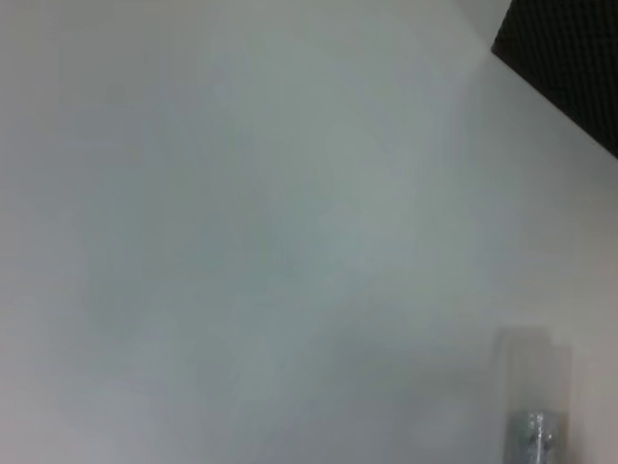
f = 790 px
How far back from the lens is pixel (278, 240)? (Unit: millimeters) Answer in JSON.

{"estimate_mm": 219}

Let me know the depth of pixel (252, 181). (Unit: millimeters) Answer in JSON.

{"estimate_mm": 222}

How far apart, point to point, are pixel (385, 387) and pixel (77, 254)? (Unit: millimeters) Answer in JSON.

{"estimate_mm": 93}

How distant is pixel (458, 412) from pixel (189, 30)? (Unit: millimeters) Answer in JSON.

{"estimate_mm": 131}

